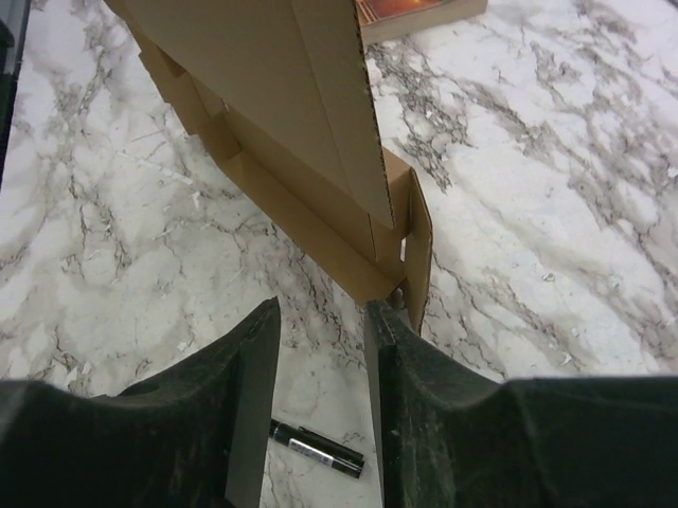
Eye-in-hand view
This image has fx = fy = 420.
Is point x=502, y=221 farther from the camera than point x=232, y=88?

Yes.

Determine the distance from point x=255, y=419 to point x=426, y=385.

Approximately 4.8 cm.

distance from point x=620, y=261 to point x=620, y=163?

Approximately 9.7 cm.

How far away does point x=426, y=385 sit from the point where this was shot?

Approximately 7.3 cm.

